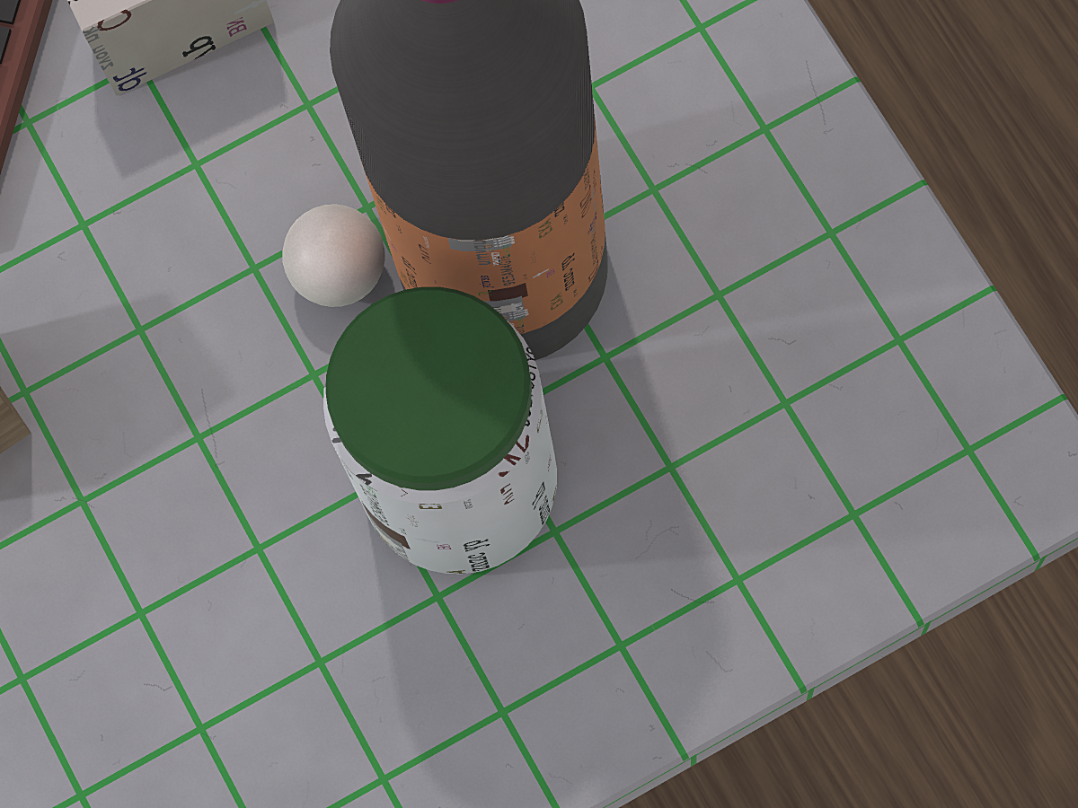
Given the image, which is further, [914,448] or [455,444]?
[914,448]

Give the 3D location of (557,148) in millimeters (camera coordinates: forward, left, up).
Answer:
(915, -6, 89)

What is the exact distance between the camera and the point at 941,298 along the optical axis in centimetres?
110.8

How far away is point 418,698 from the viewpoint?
1073 millimetres

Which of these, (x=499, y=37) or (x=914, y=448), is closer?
(x=499, y=37)

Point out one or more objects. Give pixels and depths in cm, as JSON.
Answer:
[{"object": "ball", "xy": [333, 255], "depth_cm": 108.5}]

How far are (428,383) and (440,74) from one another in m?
0.14

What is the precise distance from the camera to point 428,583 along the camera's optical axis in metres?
1.09

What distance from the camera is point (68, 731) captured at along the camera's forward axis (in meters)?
1.08

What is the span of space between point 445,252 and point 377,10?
13.9cm

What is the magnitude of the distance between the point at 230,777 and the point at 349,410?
0.19 metres

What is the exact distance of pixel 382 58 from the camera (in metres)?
0.87

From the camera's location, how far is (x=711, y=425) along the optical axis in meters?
1.10

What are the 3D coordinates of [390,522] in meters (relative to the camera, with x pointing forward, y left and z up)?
(1.018, 0.057, -0.046)

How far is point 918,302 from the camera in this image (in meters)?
1.11

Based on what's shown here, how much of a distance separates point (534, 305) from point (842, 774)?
100.5 centimetres

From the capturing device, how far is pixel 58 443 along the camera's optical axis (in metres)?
1.11

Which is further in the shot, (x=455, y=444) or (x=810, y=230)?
(x=810, y=230)
